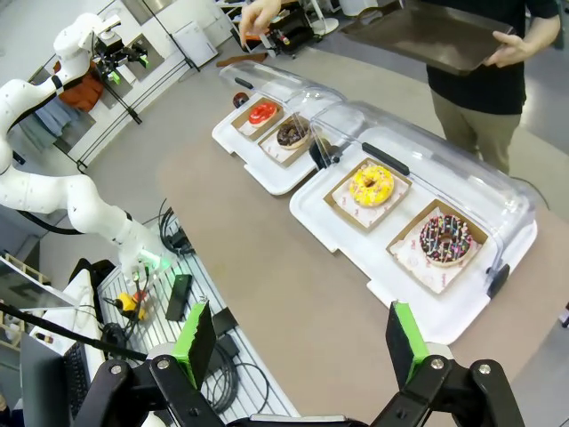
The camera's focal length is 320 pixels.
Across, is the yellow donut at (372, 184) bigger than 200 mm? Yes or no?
no
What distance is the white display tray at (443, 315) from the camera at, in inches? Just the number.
18.5
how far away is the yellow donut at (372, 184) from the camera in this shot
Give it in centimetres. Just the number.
65.9
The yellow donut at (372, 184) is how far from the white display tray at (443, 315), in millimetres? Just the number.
308
